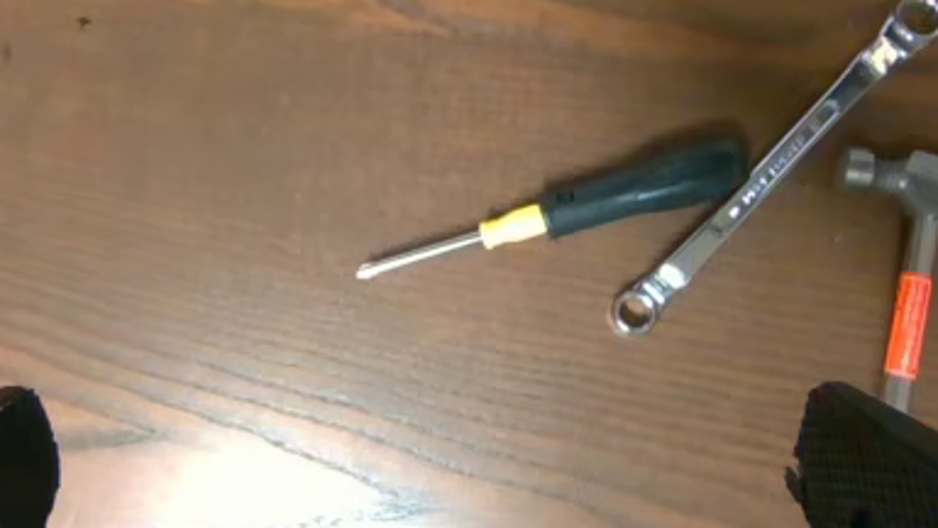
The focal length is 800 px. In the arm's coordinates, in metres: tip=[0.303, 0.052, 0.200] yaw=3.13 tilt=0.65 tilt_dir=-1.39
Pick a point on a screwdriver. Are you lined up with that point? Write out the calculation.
Screwdriver: pixel (692, 174)
Spot straight below the gripper: (493, 367)
Offset right in the picture ~ 0.073 m
Offset up in the picture ~ 0.068 m
Picture right, in the arm's axes = (cos(yaw), sin(yaw)) = (cos(3.13), sin(3.13)) = (-1.000, 0.012)
Picture up, in the arm's axes = (-sin(yaw), cos(yaw)) = (-0.012, -1.000)
Move = offset right * picture right + offset up * picture up = 0.073 * (-1.000, 0.012) + 0.068 * (-0.012, -1.000) = (-0.074, -0.067) m
Target = tip + move = (0.303, 0.052) + (-0.074, -0.067) = (0.229, -0.015) m
Length of the move = sqrt((-0.074)**2 + (-0.067)**2) = 0.100 m
Lined up (within 0.02 m)? 0.100 >= 0.02, so no
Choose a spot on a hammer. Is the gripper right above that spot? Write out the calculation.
Hammer: pixel (924, 179)
Spot straight below the gripper: (493, 367)
Offset right in the picture ~ 0.153 m
Offset up in the picture ~ 0.066 m
Picture right, in the arm's axes = (cos(yaw), sin(yaw)) = (cos(3.13), sin(3.13)) = (-1.000, 0.012)
Picture up, in the arm's axes = (-sin(yaw), cos(yaw)) = (-0.012, -1.000)
Move = offset right * picture right + offset up * picture up = 0.153 * (-1.000, 0.012) + 0.066 * (-0.012, -1.000) = (-0.154, -0.064) m
Target = tip + move = (0.303, 0.052) + (-0.154, -0.064) = (0.149, -0.012) m
Length of the move = sqrt((-0.154)**2 + (-0.064)**2) = 0.167 m
Lined up (within 0.02 m)? 0.167 >= 0.02, so no
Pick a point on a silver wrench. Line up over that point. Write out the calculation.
Silver wrench: pixel (914, 25)
Spot straight below the gripper: (493, 367)
Offset right in the picture ~ 0.158 m
Offset up in the picture ~ 0.124 m
Picture right, in the arm's axes = (cos(yaw), sin(yaw)) = (cos(3.13), sin(3.13)) = (-1.000, 0.012)
Picture up, in the arm's axes = (-sin(yaw), cos(yaw)) = (-0.012, -1.000)
Move = offset right * picture right + offset up * picture up = 0.158 * (-1.000, 0.012) + 0.124 * (-0.012, -1.000) = (-0.159, -0.122) m
Target = tip + move = (0.303, 0.052) + (-0.159, -0.122) = (0.144, -0.070) m
Length of the move = sqrt((-0.159)**2 + (-0.122)**2) = 0.200 m
Already lined up (within 0.02 m)? 0.200 >= 0.02, so no
